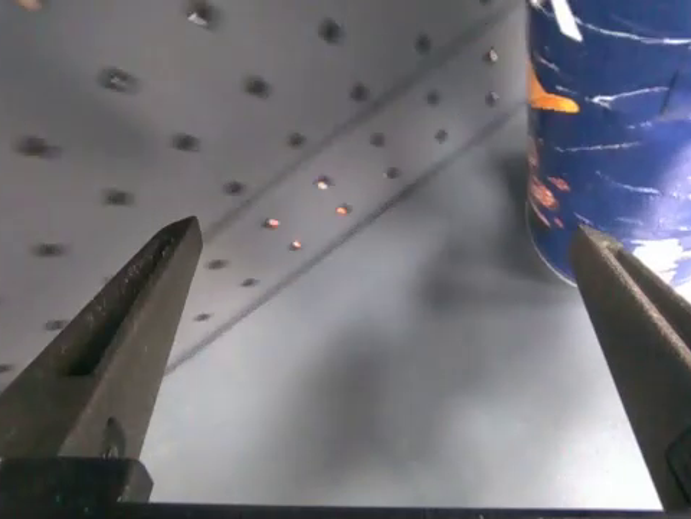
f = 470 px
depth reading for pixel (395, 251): 19.6 cm.
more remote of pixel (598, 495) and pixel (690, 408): Pixel (598, 495).
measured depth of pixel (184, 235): 11.5 cm.
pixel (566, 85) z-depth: 8.7 cm.
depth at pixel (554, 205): 12.5 cm.
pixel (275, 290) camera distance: 20.6 cm.
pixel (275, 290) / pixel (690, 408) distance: 15.6 cm.
